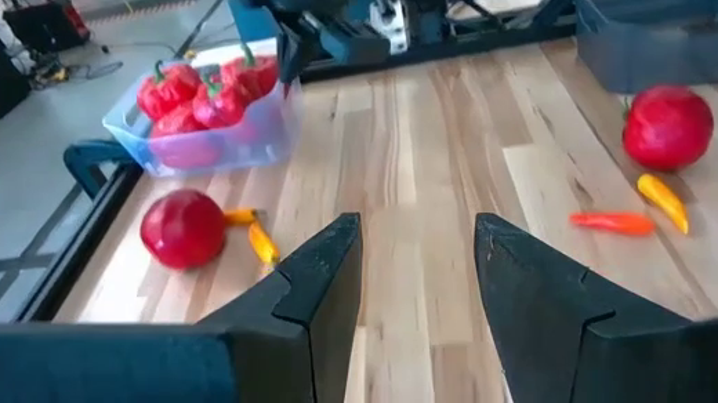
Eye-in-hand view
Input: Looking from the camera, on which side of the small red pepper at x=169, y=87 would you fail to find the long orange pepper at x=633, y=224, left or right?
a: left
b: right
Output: a
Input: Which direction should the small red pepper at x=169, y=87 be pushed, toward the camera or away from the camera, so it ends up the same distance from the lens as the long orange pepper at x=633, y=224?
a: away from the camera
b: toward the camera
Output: b
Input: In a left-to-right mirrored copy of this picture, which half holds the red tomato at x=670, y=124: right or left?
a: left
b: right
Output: a
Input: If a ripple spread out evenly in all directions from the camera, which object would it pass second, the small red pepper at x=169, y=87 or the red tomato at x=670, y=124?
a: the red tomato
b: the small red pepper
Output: b
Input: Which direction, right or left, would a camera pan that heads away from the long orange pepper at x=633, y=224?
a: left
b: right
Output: a
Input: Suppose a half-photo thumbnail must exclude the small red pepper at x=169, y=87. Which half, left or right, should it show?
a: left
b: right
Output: b
